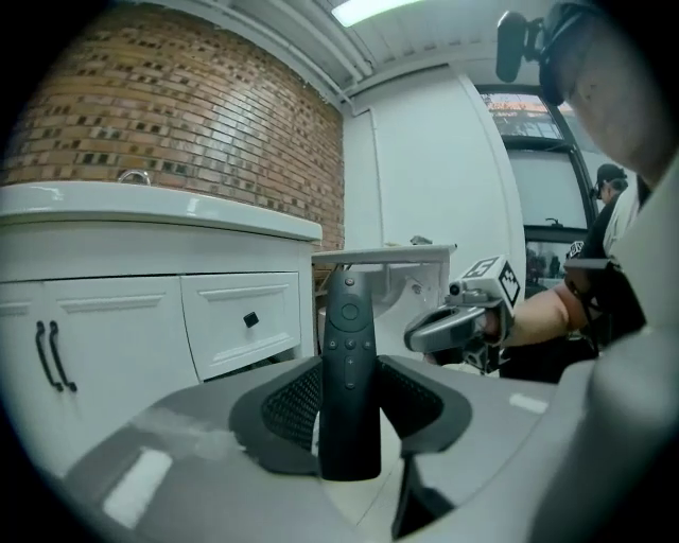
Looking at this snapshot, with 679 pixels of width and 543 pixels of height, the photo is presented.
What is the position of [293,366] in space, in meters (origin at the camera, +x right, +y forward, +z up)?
(-0.031, 0.090, -0.058)

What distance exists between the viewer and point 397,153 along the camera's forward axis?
1.175 metres

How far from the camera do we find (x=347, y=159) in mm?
1416

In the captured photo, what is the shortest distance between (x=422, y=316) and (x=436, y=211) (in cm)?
117.1

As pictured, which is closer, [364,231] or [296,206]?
[296,206]

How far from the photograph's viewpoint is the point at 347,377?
4.06 inches

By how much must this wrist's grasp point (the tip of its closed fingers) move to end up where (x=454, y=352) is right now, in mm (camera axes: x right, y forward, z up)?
(149, 74, -57)

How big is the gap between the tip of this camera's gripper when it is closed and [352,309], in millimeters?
29

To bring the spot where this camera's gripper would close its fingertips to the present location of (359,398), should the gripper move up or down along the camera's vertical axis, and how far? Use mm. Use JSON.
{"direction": "down", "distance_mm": 36}

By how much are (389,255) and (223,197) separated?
0.806 metres

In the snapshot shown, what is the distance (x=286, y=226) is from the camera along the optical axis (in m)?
0.379

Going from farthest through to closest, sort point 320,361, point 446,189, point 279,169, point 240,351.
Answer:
point 446,189, point 279,169, point 240,351, point 320,361

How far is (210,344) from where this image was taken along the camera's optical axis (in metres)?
0.259

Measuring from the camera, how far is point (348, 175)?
1.418 metres

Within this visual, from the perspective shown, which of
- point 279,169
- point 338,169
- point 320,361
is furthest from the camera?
point 338,169

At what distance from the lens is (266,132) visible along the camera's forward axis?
736mm

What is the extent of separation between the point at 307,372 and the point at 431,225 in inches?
50.93

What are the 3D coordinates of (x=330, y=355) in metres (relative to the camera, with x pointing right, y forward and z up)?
(-0.009, 0.109, -0.060)

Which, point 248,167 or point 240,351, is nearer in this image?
point 240,351

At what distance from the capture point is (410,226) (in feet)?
3.852

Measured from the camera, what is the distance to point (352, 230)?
1424mm

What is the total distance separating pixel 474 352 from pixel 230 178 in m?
1.040

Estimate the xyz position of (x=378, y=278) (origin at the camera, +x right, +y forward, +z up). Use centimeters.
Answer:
(29.3, 128.6, -3.8)

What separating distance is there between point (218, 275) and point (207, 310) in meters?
0.074

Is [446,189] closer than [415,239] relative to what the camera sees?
No

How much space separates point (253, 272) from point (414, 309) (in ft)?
2.208

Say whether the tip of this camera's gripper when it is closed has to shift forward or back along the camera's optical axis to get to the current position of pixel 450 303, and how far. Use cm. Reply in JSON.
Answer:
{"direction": "forward", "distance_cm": 10.9}
